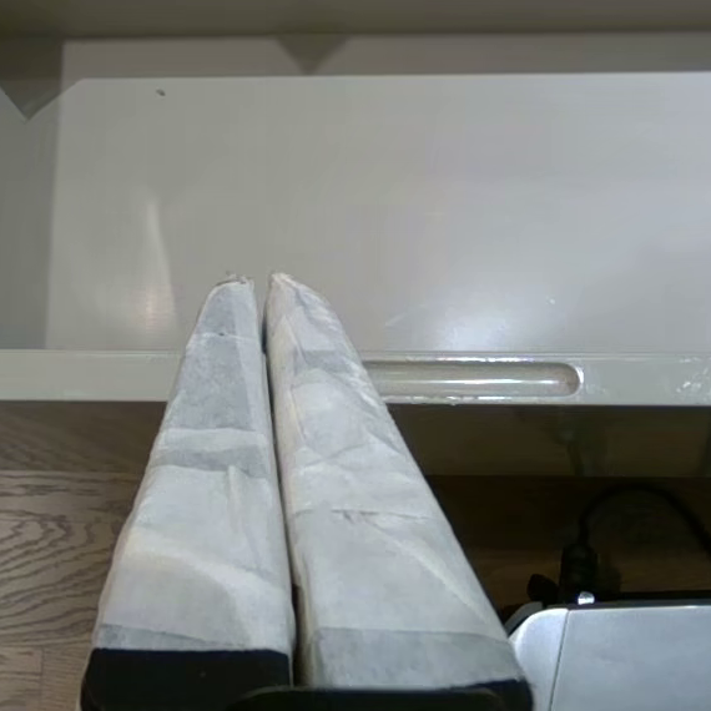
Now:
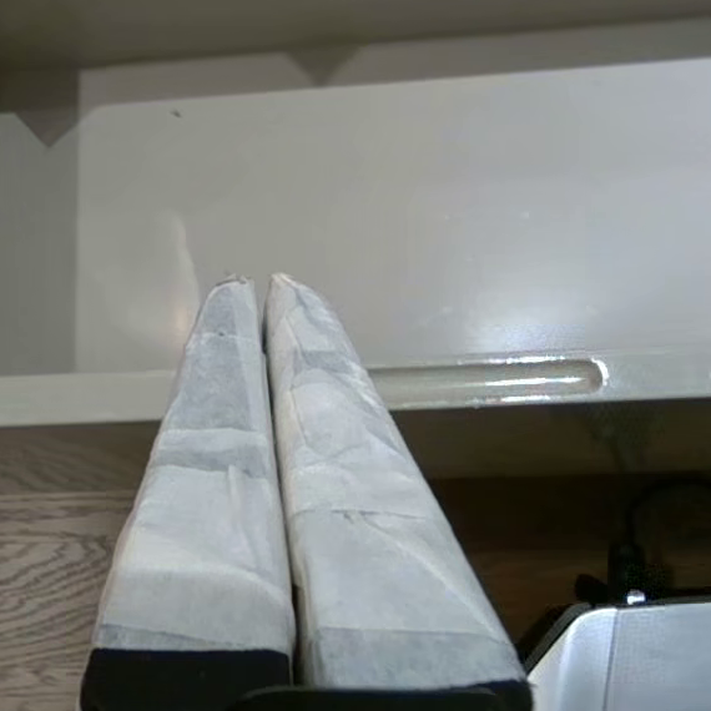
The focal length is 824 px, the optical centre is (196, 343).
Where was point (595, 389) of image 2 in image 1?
[571, 393]
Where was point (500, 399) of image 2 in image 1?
[477, 398]
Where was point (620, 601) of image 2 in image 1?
[571, 602]
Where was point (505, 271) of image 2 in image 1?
[480, 271]
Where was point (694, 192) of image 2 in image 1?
[667, 204]
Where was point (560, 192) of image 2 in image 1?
[538, 196]
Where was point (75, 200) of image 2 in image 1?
[52, 174]
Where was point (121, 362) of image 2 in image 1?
[91, 342]
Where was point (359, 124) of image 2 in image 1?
[344, 115]
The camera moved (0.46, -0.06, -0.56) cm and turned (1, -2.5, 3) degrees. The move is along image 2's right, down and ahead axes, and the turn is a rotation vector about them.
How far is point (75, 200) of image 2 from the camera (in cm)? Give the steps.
Match in image 1: (52, 174)
Lens distortion: small
Corrected for the turn = (52, 174) rotated by (-1, 2.5, -3) degrees = (81, 197)
Shift in x = 81 - 75 = 6 px, too small to triangulate
Estimated depth: about 56.3 cm
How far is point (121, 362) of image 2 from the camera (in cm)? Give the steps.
Match in image 1: (91, 342)
Lens distortion: small
Corrected for the turn = (91, 342) rotated by (-1, 2.5, -3) degrees = (128, 361)
Shift in x = 128 - 121 = 7 px, too small to triangulate
Estimated depth: about 52.3 cm
